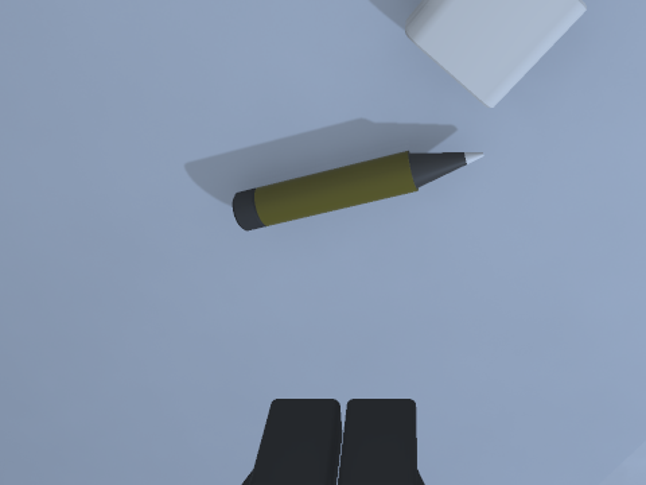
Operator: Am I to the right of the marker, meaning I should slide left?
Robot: yes
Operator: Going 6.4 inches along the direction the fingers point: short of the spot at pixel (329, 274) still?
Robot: no
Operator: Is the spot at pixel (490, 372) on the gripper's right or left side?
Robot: The spot at pixel (490, 372)? right.
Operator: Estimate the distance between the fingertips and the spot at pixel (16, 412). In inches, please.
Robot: Distance is 10.0 inches.
